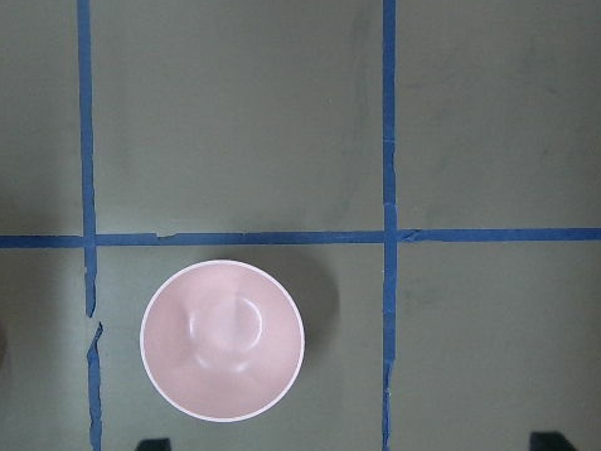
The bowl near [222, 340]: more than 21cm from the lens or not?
yep

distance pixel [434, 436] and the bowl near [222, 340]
19.0cm

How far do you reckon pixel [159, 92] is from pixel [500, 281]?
31.1cm

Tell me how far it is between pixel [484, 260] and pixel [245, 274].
19.1cm

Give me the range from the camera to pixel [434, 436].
47.5cm

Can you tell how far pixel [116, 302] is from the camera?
47.5cm

